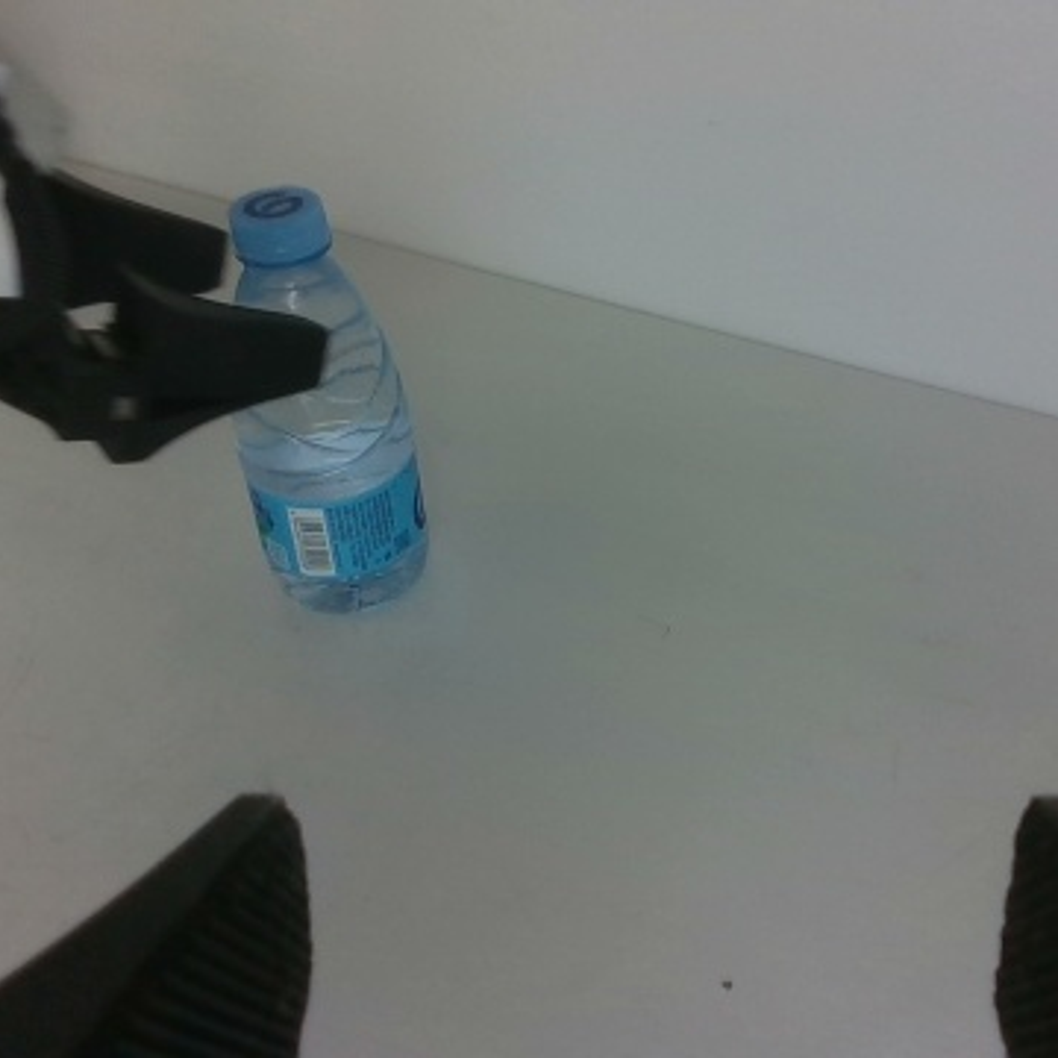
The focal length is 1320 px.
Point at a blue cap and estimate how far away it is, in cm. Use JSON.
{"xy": [280, 221], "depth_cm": 43.7}
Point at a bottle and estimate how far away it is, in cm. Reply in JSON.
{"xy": [327, 442], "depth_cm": 47.9}
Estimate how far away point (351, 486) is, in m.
0.49
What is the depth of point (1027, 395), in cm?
63.2
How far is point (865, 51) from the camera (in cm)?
56.5
